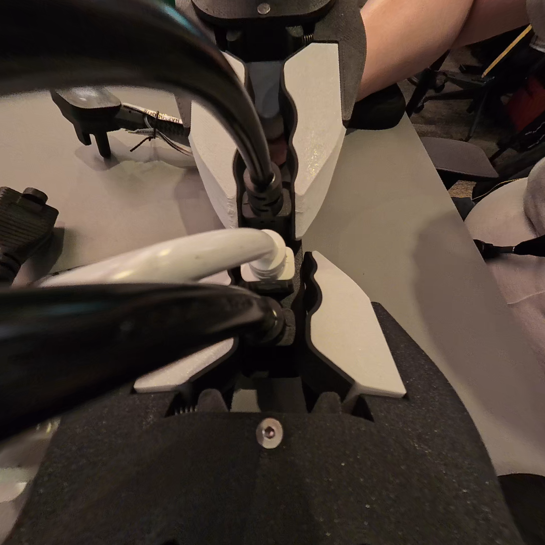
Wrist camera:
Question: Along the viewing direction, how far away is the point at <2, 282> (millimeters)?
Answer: Depth: 118 mm.

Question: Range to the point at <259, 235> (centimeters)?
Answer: Roughly 6.6 cm from the viewpoint.

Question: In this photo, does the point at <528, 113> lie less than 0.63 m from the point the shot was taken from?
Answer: Nope.

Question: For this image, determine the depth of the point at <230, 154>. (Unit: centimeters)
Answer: 10.4 cm or so.

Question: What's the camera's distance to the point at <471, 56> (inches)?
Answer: It's roughly 76.3 in from the lens.

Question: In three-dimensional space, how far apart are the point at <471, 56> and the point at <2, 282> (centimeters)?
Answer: Just about 317.0 cm.

